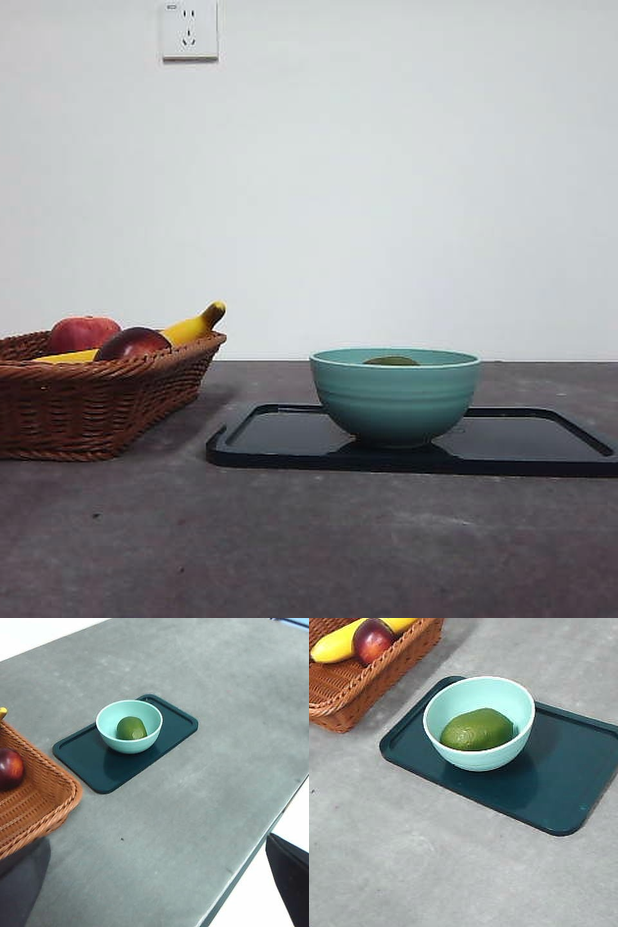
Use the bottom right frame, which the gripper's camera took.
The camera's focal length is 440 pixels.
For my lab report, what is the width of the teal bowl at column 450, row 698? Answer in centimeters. 11.9 cm.
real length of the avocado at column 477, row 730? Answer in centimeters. 7.9 cm.
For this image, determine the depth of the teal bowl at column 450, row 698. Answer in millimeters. 504 mm.
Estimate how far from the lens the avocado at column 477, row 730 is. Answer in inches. 18.4 in.
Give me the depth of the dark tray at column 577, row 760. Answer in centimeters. 49.3 cm.
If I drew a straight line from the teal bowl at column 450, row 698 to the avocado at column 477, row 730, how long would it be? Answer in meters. 0.064 m.
